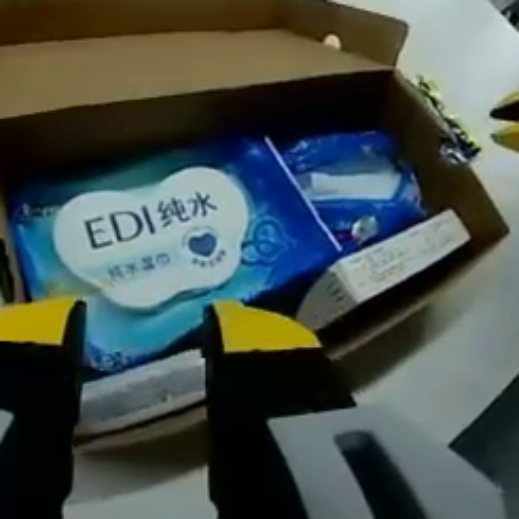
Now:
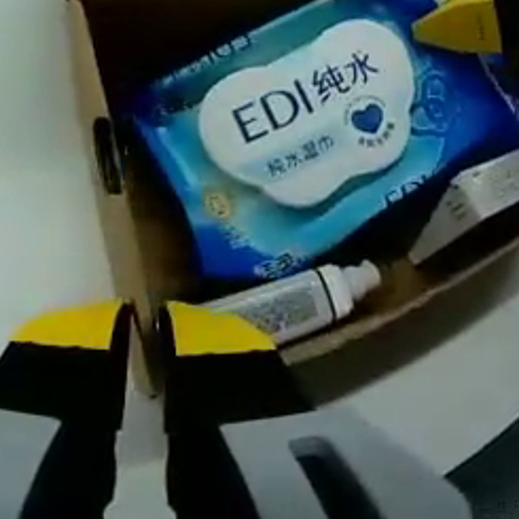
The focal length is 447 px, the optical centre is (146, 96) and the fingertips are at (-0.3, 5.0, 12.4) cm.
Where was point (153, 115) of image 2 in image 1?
[16, 213]
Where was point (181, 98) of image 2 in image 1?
[42, 205]
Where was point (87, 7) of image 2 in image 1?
out of view
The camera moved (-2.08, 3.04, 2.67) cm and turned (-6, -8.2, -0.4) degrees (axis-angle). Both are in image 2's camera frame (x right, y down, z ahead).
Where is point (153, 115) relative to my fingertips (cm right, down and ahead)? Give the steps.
Same point in image 1: (16, 213)
Lens distortion: too large to triangulate
Depth ≈ 20.6 cm
Right of the camera = (x - centre x) * depth / focal length = (153 - 146) * 20.6 / 447 = 0.3 cm
Down from the camera = (y - centre y) * depth / focal length = (115 - 96) * 20.6 / 447 = 0.9 cm
From the fingertips = (right, down, depth) - fingertips = (0.3, 0.9, 20.6) - (-0.3, 5.0, 12.4) = (0.6, -4.1, 8.2) cm
If I closed now, would that point be between the fingertips? no
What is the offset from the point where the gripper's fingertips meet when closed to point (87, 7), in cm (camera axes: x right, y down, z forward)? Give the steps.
Same point in image 1: out of view, so can't triangulate
Depth ≈ 18.8 cm
Right of the camera = (x - centre x) * depth / focal length = (87 - 146) * 18.8 / 447 = -2.5 cm
Down from the camera = (y - centre y) * depth / focal length = (7 - 96) * 18.8 / 447 = -3.7 cm
From the fingertips = (right, down, depth) - fingertips = (-2.5, -3.7, 18.8) - (-0.3, 5.0, 12.4) = (-2.2, -8.7, 6.4) cm
If I closed now, would that point be between the fingertips? no
